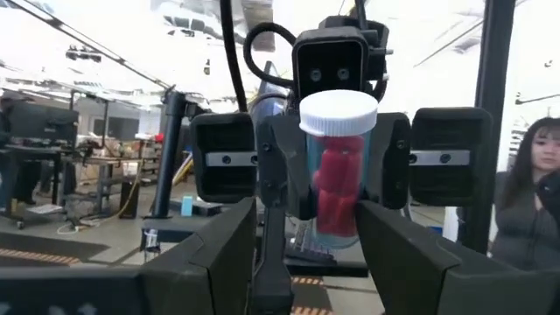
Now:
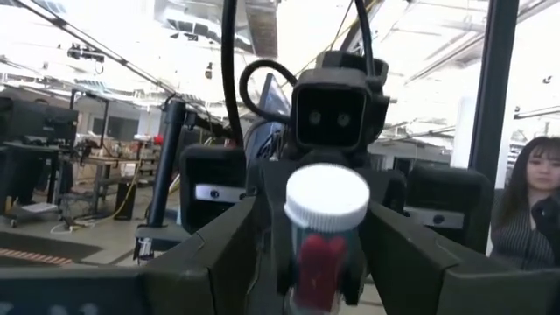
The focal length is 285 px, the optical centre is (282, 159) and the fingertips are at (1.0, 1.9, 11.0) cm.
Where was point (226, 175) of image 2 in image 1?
[235, 142]
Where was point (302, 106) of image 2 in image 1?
[302, 64]
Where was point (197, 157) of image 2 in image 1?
[206, 124]
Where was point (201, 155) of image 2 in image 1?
[210, 121]
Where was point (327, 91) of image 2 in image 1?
[325, 46]
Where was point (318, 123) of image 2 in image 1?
[318, 80]
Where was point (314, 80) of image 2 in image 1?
[312, 36]
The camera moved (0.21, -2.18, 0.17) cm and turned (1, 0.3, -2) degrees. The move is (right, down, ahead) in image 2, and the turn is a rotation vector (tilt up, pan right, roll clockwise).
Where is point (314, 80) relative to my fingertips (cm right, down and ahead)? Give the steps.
Same point in image 1: (312, 36)
Lens distortion: small
Corrected for the turn = (312, 36) rotated by (-1, -0.3, 2) degrees = (314, 43)
Parallax in y = 43 - 80 = -37 px
Pixels from centre = 43 - 159 = -116 px
Depth = (focal length × move down - pixels from centre × move ahead) / parallax = (285 × (-2.18) - (-116) × 0.17) / (-37) = (-621.3 - (-19.72)) / (-37) = -601.58 / (-37) = 16.3 cm
Right of the camera = (x - centre x) × depth / focal length = (314 - 282) × 16.3 / 285 = 1.8 cm
Down from the camera = (y - centre y) × depth / focal length = (80 - 159) × 16.3 / 285 = -4.5 cm
From the fingertips = (right, down, depth) - fingertips = (1.8, -4.5, 16.3) - (1.0, 1.9, 11.0) = (0.8, -6.4, 5.3) cm
If I closed now, would that point be between the fingertips? no
